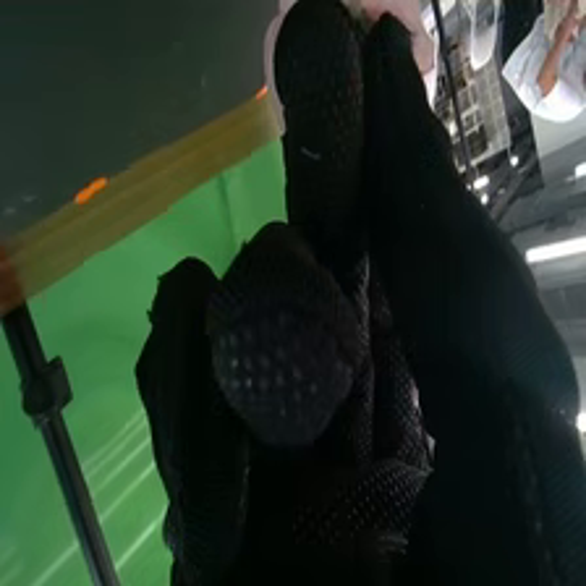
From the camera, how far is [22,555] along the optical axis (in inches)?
34.51

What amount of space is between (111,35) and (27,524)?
1137 millimetres

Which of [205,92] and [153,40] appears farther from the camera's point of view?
[205,92]

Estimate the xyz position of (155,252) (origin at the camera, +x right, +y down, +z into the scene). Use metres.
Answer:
(-0.513, -0.080, 1.078)

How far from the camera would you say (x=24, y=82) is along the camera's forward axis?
127 mm

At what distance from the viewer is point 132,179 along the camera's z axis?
248 mm

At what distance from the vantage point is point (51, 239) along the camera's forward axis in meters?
0.23

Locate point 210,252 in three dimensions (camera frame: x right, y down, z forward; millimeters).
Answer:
(-340, -87, 1179)

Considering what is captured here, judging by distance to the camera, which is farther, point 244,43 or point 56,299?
point 56,299

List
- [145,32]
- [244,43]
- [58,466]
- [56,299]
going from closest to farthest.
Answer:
[145,32], [244,43], [58,466], [56,299]

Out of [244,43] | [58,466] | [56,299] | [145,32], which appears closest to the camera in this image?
[145,32]

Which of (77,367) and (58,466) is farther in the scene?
(77,367)

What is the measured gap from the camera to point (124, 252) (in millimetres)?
1024

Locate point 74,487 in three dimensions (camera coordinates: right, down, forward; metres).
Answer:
(-0.236, 0.118, 0.313)

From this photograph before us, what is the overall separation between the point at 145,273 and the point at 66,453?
2.668ft

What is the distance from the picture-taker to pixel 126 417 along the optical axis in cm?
101.4

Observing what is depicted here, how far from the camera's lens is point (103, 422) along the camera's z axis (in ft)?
3.21

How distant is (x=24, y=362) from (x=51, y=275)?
0.205 ft

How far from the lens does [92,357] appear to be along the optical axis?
3.181ft

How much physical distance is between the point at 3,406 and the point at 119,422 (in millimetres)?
297

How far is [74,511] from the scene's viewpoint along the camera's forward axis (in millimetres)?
310

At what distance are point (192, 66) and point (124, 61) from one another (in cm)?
4.8

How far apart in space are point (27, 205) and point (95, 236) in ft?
0.34
